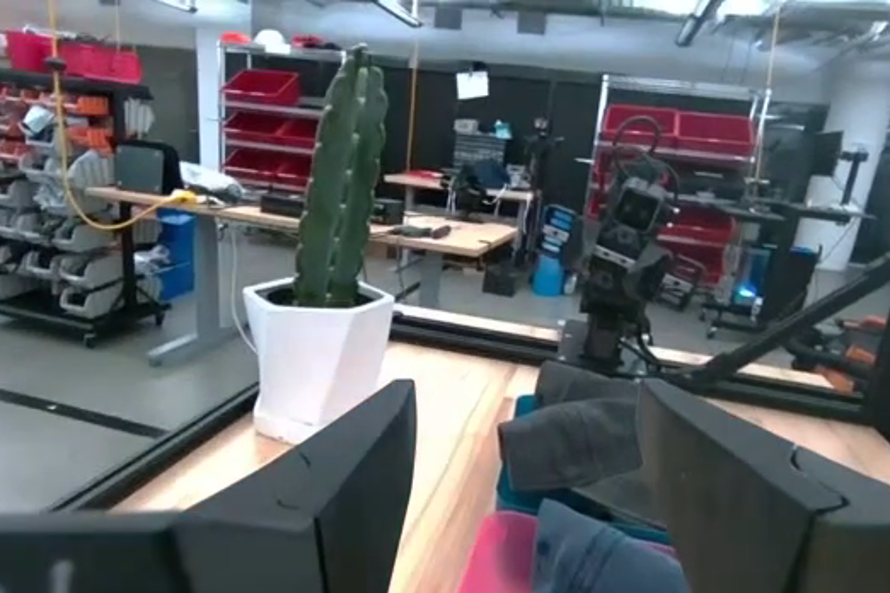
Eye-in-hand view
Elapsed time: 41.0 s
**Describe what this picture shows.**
A gripper's dark jaws reach over a wooden table holding a potted cactus, folded dark cloth and a black robot arm, with workbenches and shelves of bins in the workshop behind.

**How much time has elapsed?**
41.0 s

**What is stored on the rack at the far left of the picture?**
Rows of plastic bins

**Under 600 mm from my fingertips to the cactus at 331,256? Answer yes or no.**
yes

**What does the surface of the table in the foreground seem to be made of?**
It seems to be made of light-coloured wood.

